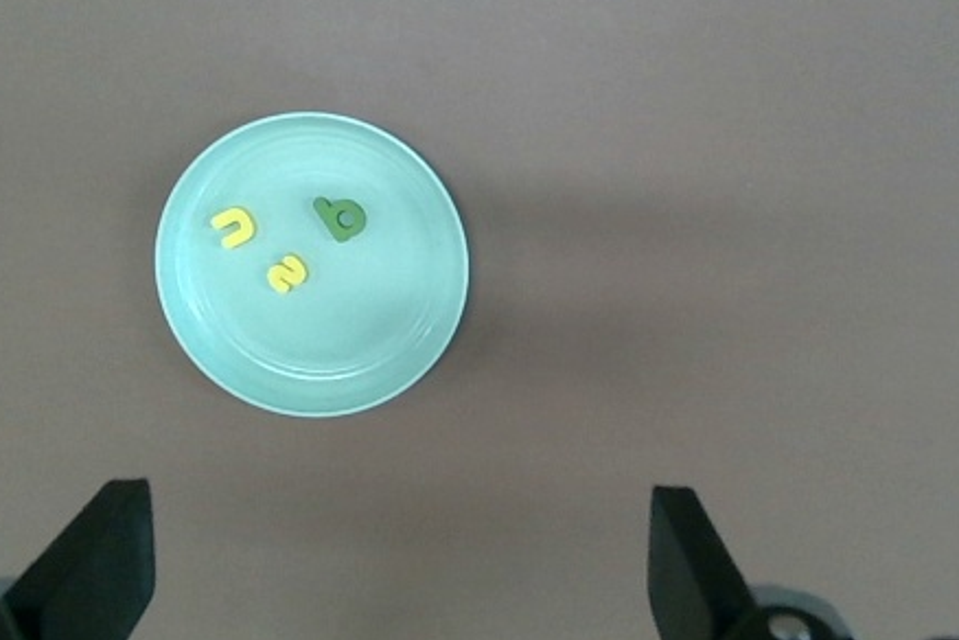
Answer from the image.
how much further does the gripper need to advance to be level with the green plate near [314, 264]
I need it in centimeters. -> 39.5 cm
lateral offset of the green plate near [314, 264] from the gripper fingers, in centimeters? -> left: 8.5 cm
